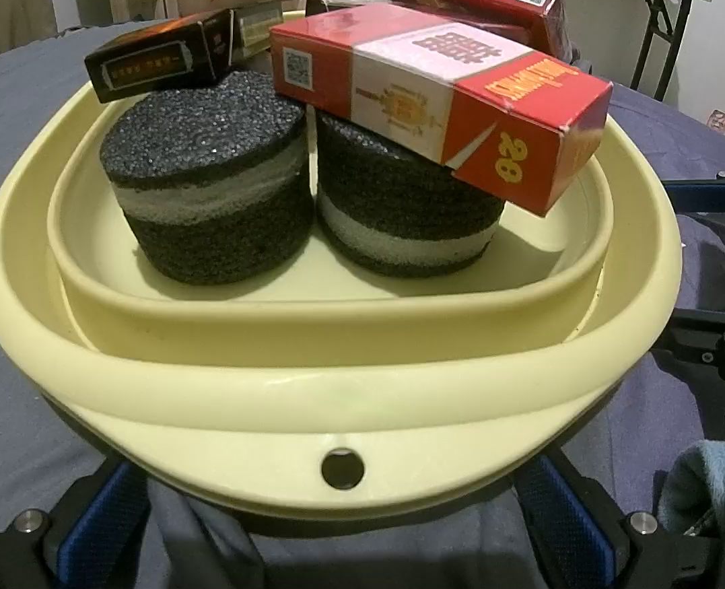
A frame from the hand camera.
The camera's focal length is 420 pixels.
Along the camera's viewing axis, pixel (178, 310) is nine centimetres out.
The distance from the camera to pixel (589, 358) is eight centimetres.
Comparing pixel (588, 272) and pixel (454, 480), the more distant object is pixel (588, 272).
